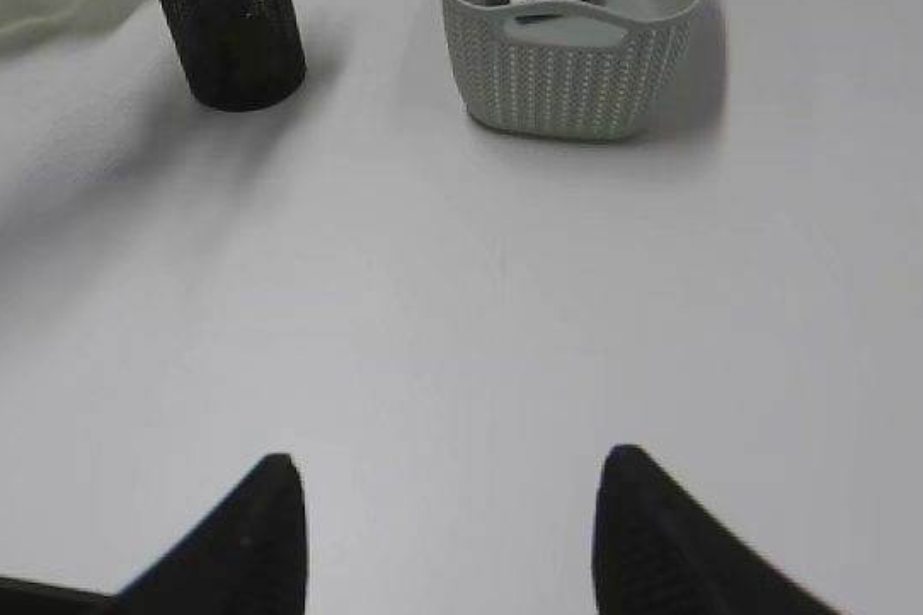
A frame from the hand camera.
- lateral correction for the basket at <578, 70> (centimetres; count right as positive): 7.6
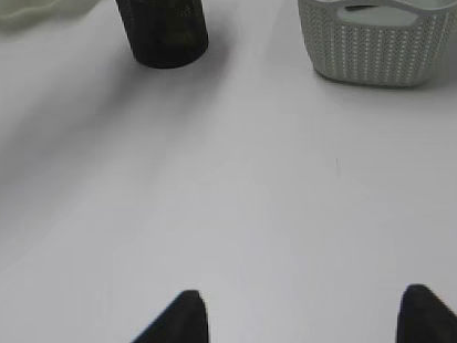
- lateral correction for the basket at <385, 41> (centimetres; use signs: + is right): 7.6
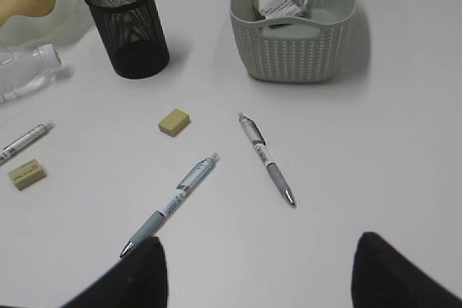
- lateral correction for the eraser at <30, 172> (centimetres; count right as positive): -23.9
